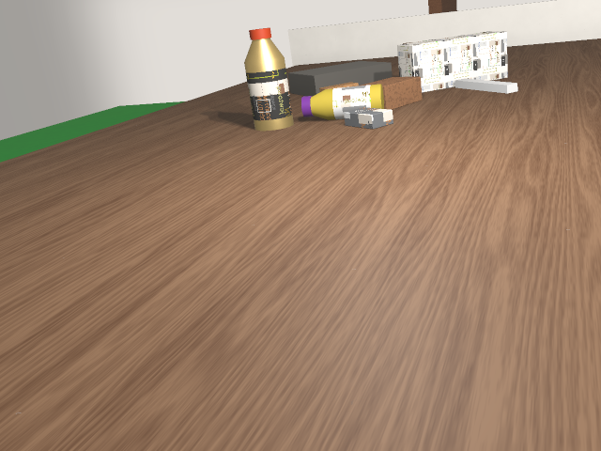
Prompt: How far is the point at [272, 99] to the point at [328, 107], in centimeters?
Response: 7.9

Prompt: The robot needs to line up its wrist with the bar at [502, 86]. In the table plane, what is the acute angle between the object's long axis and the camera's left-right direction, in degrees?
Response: 68

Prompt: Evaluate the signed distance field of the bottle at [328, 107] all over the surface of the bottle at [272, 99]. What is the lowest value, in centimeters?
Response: 1.6

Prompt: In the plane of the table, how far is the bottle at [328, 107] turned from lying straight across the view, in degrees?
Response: 12

